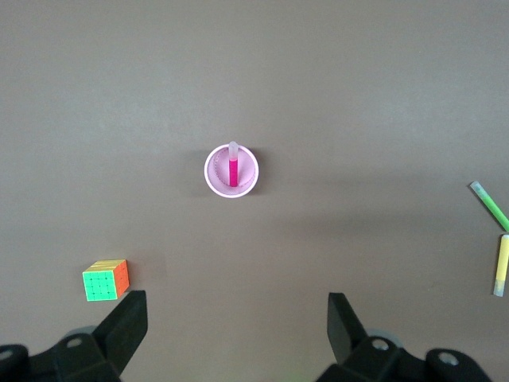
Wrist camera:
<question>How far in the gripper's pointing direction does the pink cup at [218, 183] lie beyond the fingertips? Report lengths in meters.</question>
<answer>0.410 meters forward.</answer>
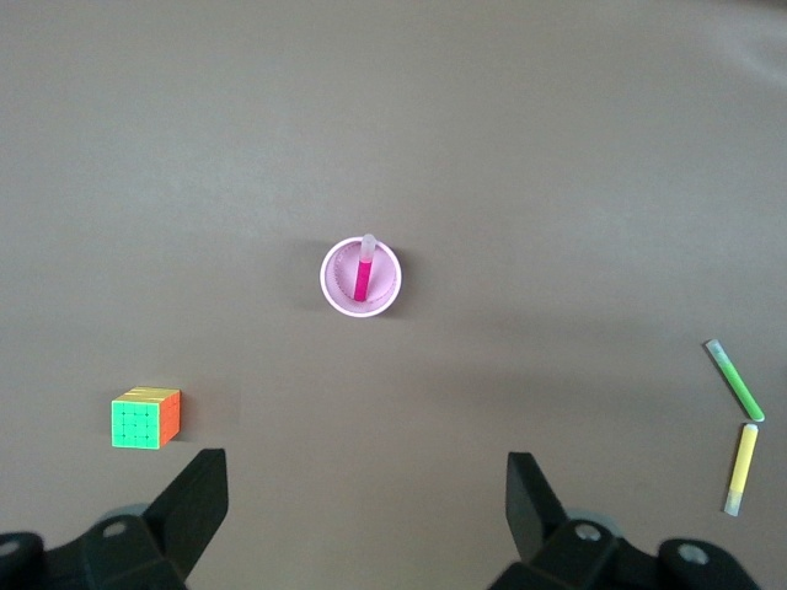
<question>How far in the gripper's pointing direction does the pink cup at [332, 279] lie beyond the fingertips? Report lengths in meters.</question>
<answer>0.424 meters forward.</answer>
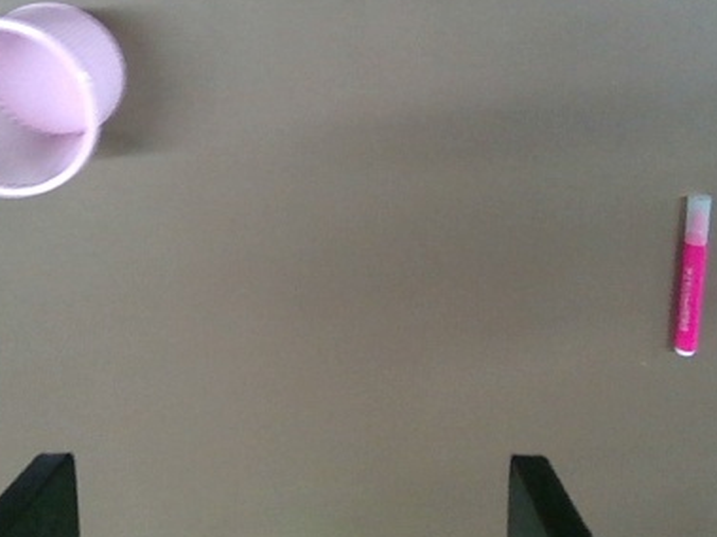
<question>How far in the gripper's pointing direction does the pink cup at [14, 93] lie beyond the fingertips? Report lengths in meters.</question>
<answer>0.289 meters forward.</answer>
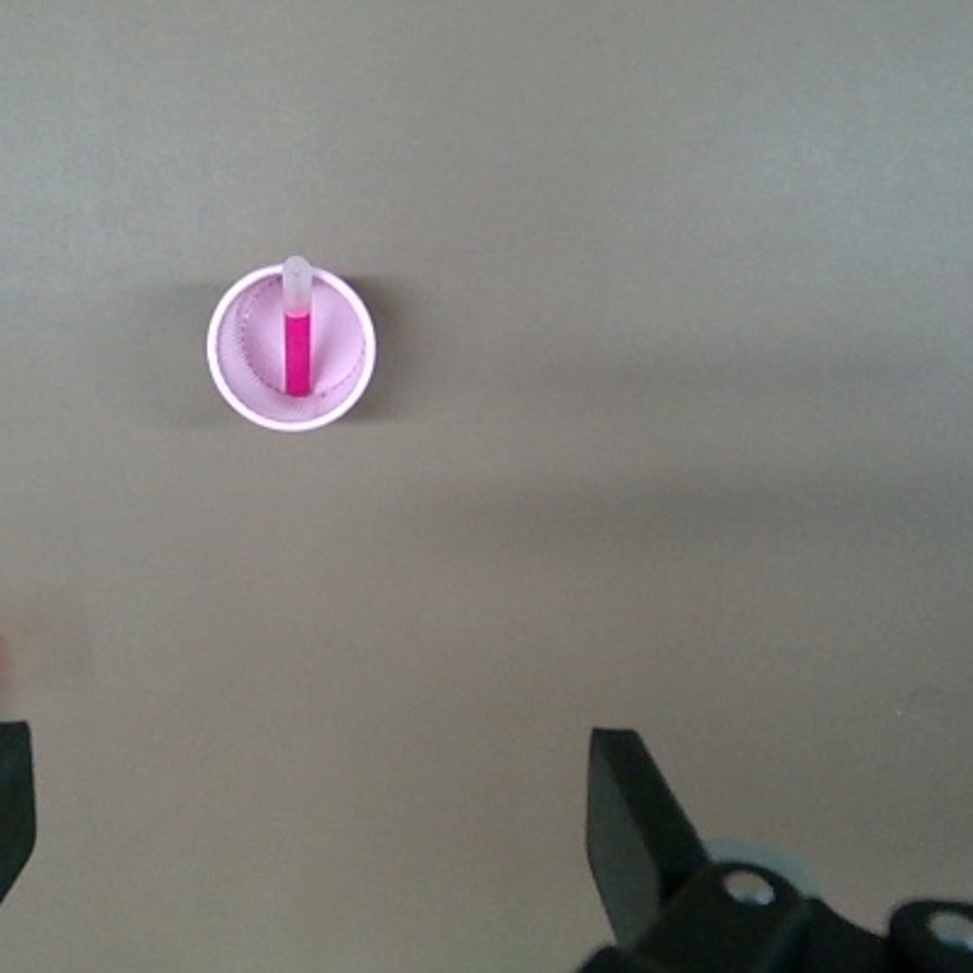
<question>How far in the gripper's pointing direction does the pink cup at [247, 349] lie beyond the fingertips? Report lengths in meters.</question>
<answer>0.431 meters forward.</answer>
